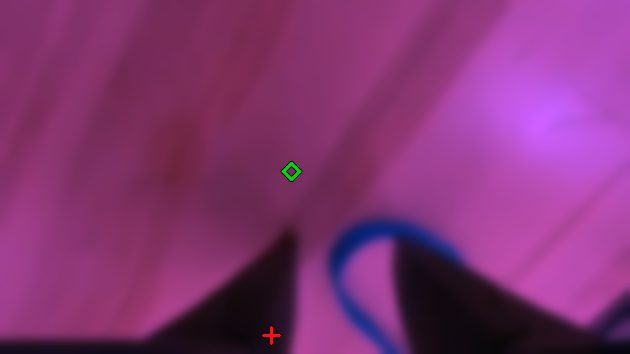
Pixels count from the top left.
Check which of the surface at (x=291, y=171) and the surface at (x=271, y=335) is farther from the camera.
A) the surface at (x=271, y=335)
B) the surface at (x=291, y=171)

B

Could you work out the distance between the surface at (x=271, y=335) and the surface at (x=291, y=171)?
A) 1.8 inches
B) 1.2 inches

A

